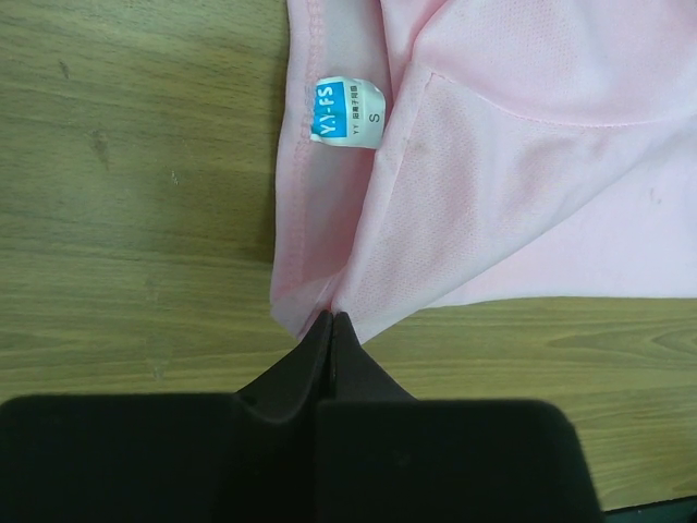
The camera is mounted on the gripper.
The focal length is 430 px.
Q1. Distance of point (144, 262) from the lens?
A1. About 17.3 centimeters from the camera.

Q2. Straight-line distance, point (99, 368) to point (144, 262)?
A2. Looks like 5.5 centimeters.

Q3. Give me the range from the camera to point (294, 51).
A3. I'd say 15.5 centimeters.

